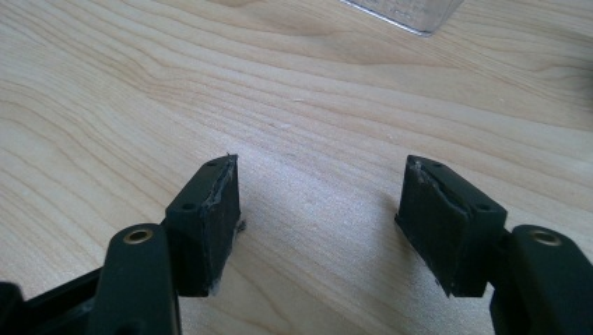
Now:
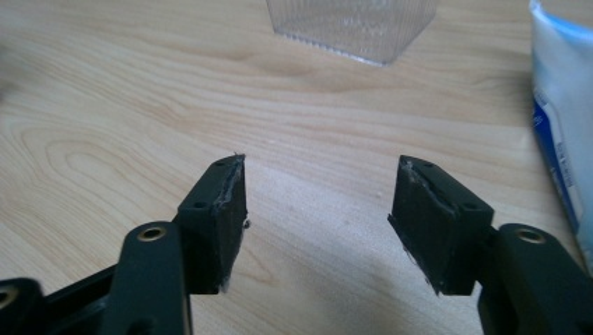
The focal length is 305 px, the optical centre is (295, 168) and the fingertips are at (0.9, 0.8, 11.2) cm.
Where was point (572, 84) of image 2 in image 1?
out of view
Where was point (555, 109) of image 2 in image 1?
out of view
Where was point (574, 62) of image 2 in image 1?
out of view
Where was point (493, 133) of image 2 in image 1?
[564, 138]
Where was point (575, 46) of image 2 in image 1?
out of view
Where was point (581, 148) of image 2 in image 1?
out of view
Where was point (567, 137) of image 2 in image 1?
out of view
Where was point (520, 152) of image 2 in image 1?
out of view
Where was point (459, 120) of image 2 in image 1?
[522, 118]
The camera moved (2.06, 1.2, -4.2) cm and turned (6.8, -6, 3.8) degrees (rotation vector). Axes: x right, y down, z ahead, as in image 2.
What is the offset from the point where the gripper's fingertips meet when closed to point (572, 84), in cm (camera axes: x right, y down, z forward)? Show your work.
In image 1: out of view, so can't triangulate
Depth by eye ≈ 13.2 cm
Right of the camera = (x − centre x) × depth ÷ focal length = (572 − 295) × 13.2 ÷ 305 = 12.0 cm
Down from the camera = (y − centre y) × depth ÷ focal length = (84 − 168) × 13.2 ÷ 305 = -3.6 cm
Offset = (right, down, depth) − fingertips = (12.0, -3.6, 13.2) − (0.9, 0.8, 11.2) = (11.1, -4.4, 2.0) cm
Would closing now pinch that exact spot? no
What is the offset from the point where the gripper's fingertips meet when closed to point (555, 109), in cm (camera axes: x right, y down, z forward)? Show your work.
In image 1: out of view, so can't triangulate
Depth by eye ≈ 13.7 cm
Right of the camera ≈ 11.9 cm
Down from the camera ≈ -2.7 cm
Offset = (right, down, depth) − fingertips = (11.9, -2.7, 13.7) − (0.9, 0.8, 11.2) = (11.0, -3.5, 2.5) cm
Would closing now pinch that exact spot? no
